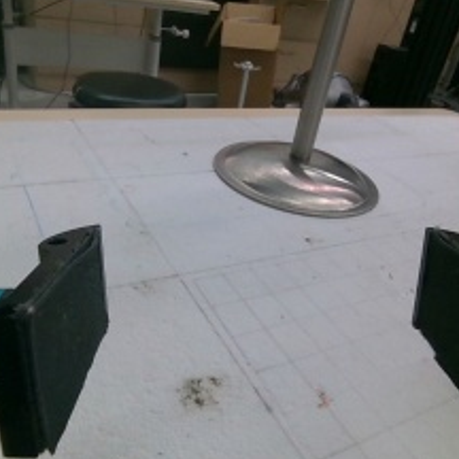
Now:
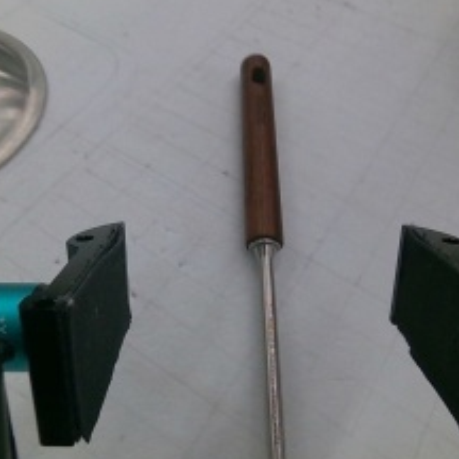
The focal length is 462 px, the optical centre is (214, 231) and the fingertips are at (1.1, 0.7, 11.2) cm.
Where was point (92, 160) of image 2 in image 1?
[407, 235]
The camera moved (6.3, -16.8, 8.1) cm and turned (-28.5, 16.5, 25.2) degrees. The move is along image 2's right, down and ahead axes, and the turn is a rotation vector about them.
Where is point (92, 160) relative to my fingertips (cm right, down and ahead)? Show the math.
Same point in image 1: (407, 235)
Lens distortion: small
Corrected for the turn = (407, 235) rotated by (28.5, -16.5, -25.2) degrees = (213, -65)
Shift in y = -65 - 160 = -225 px
Pixels from centre = -65 - 231 = -296 px
Depth = (focal length * move down - pixels from centre * move ahead) / shift = (462 * (-16.8) - (-296) * 8.1) / (-225) = (-7761.6 - (-2397.6)) / (-225) = -5364 / (-225) = 23.8 cm
Right of the camera = (x - centre x) * depth / focal length = (92 - 214) * 23.8 / 462 = -6.3 cm
Down from the camera = (y - centre y) * depth / focal length = (160 - 231) * 23.8 / 462 = -3.7 cm
From the fingertips = (right, down, depth) - fingertips = (-6.3, -3.7, 23.8) - (1.1, 0.7, 11.2) = (-7.4, -4.4, 12.6) cm
Would closing now pinch that exact spot? no
